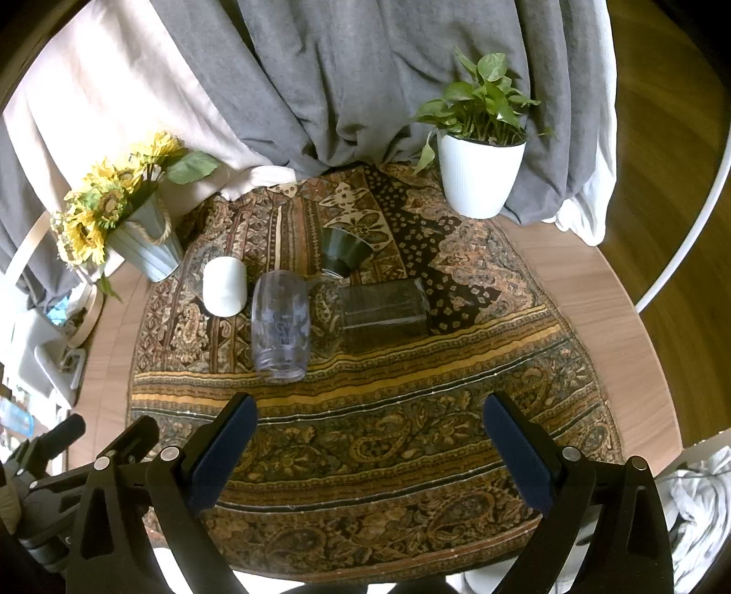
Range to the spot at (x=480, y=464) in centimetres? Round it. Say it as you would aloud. Twenty-three centimetres.
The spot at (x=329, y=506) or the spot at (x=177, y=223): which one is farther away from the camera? The spot at (x=177, y=223).
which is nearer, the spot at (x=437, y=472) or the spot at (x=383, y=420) The spot at (x=437, y=472).
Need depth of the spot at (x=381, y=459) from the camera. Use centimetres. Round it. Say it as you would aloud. Twenty-five centimetres.
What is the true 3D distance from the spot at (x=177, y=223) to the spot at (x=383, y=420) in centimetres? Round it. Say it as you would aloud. Fifty-five centimetres.
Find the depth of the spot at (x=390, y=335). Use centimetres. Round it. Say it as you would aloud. Thirty centimetres.
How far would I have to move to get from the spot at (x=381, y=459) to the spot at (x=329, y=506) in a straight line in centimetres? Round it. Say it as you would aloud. Seven centimetres.
